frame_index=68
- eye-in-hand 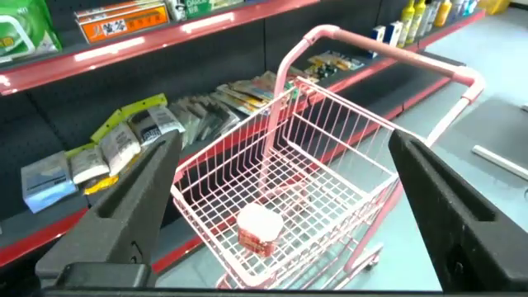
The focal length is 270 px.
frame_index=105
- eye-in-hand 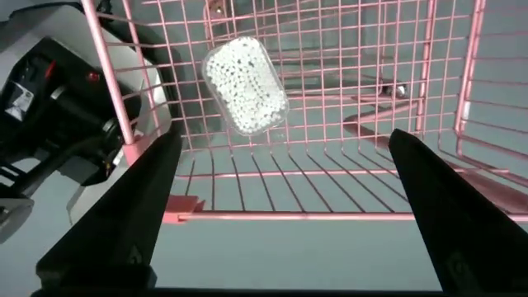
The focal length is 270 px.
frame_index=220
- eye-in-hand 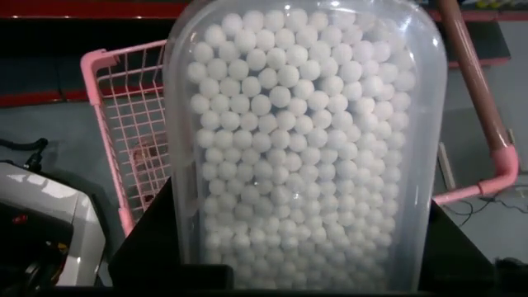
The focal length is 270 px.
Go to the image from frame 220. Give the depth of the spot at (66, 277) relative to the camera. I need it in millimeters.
~741 mm
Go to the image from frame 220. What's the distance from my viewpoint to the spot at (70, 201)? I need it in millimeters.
~785 mm
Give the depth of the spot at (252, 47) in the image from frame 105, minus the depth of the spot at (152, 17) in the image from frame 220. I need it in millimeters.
-452 mm
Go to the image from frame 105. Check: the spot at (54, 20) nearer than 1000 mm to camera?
yep
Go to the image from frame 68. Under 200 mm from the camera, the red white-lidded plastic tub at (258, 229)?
nope
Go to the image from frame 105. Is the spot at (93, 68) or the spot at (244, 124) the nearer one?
the spot at (244, 124)
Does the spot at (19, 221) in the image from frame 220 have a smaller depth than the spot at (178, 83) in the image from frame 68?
yep
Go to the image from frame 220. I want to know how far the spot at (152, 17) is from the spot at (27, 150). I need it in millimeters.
~672 mm
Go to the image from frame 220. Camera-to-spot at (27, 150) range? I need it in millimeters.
~938 mm
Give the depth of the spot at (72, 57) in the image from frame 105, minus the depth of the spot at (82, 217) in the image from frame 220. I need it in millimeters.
-114 mm
